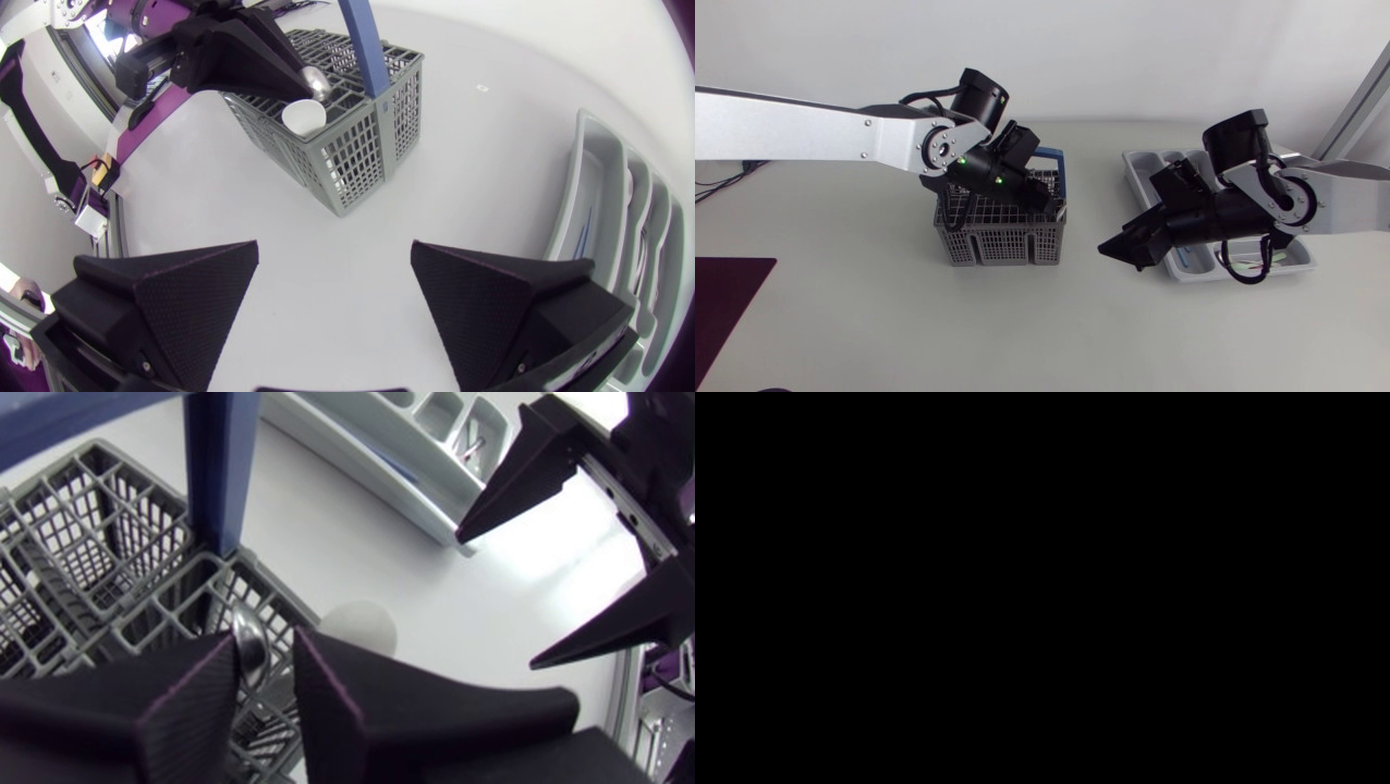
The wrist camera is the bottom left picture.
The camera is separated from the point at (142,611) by 11.4 centimetres.
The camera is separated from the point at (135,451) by 27.4 centimetres.
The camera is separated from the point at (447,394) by 43.3 centimetres.
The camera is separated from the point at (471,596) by 34.3 centimetres.
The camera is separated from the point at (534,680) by 33.1 centimetres.
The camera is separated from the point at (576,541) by 46.8 centimetres.
